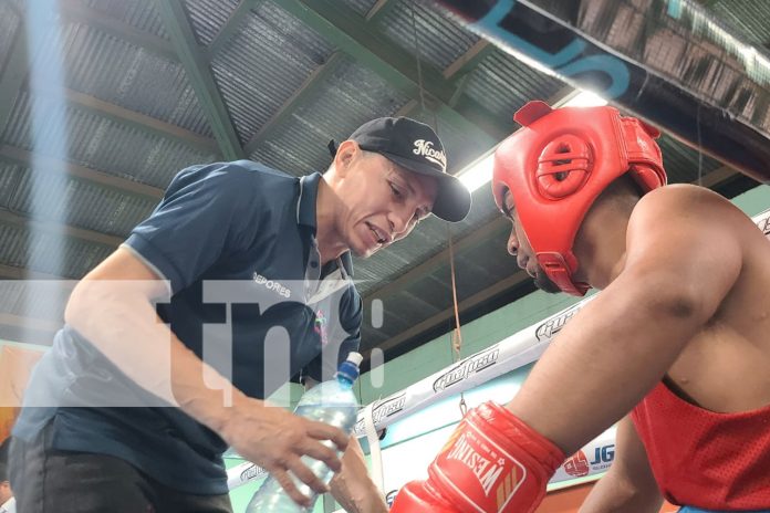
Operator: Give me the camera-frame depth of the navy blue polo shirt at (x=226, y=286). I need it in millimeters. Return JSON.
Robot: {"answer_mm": 1468}
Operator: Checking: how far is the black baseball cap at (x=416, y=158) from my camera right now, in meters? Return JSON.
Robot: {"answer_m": 1.691}
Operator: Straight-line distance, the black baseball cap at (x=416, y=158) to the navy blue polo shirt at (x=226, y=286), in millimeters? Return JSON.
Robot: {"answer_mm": 423}
